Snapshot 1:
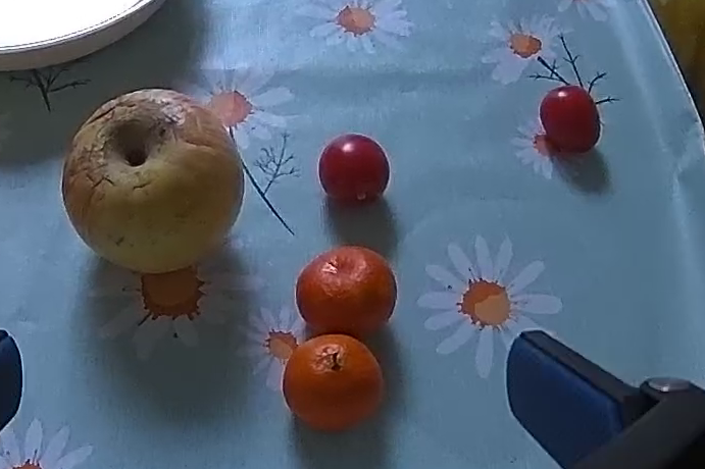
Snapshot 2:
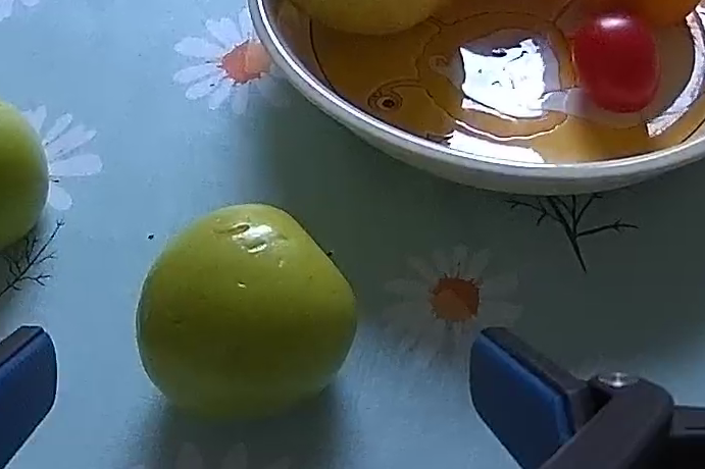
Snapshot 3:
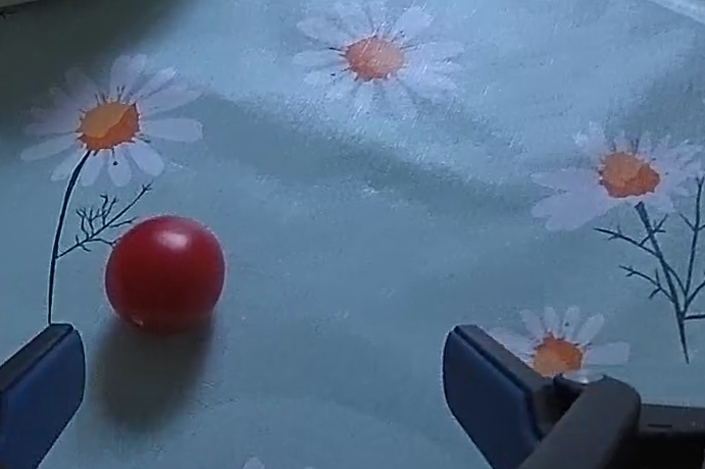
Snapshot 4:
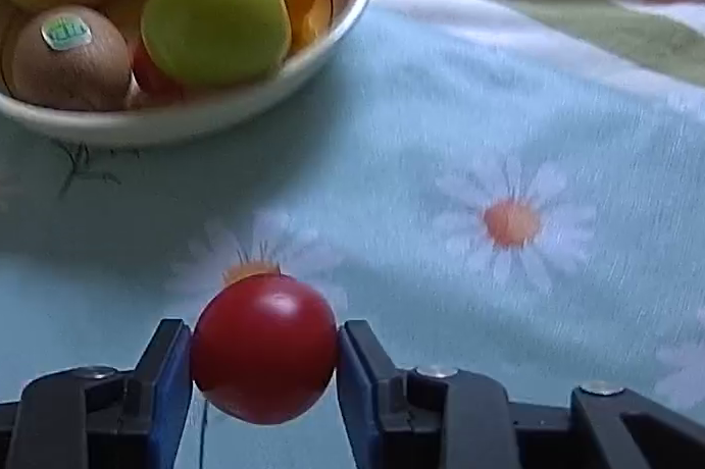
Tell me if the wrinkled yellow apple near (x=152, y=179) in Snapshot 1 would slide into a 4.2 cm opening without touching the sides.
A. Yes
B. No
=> B. No
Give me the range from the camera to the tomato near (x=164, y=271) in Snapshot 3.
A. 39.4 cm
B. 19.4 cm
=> B. 19.4 cm
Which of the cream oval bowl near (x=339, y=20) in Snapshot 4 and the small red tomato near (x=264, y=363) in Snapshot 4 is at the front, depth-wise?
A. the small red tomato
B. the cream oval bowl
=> A. the small red tomato
